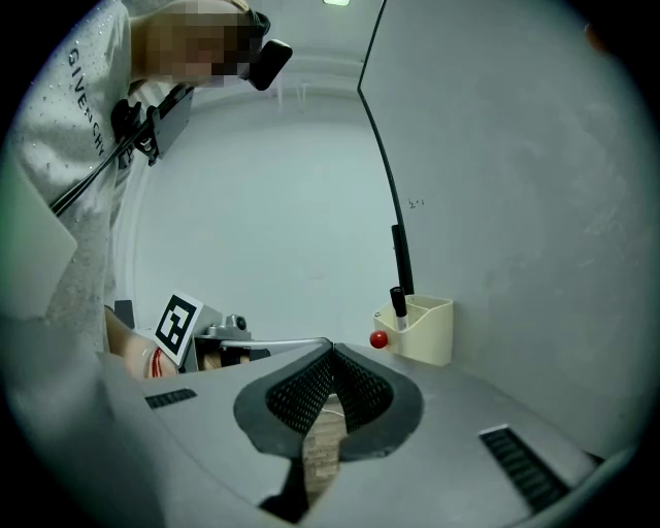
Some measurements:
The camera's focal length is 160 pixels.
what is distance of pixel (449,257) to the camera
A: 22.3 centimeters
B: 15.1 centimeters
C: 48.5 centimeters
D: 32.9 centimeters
A
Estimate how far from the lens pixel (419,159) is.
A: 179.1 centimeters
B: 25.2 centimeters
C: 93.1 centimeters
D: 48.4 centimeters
B
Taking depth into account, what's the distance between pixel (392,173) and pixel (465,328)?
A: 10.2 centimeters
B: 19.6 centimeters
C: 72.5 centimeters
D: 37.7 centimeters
D
